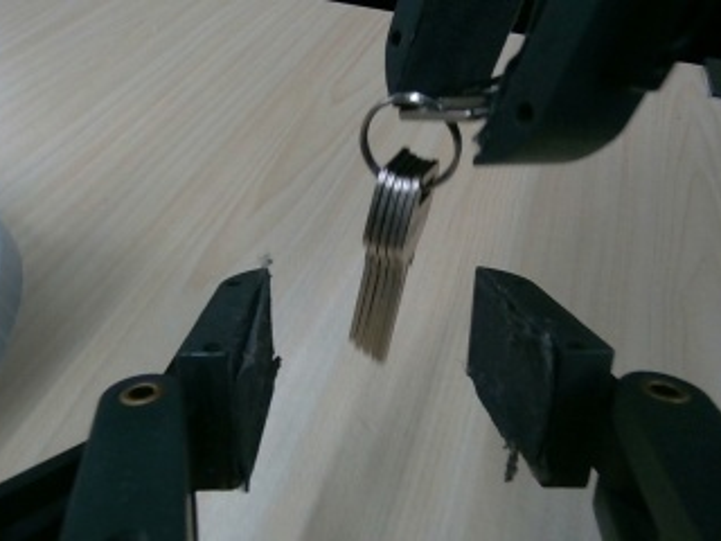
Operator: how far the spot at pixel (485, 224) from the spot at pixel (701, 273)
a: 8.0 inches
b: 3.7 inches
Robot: b
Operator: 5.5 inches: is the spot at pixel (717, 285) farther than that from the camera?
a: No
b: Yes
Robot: b
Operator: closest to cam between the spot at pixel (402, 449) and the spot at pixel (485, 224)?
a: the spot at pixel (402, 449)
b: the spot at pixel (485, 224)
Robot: a
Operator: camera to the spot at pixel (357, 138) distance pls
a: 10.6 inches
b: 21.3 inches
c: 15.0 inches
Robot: a
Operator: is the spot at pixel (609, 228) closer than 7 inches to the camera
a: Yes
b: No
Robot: b
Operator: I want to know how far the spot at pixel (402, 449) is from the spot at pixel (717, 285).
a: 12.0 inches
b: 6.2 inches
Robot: b
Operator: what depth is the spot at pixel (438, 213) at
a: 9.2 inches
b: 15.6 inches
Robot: a
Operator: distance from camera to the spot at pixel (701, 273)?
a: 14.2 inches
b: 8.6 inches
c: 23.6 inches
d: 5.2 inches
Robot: b
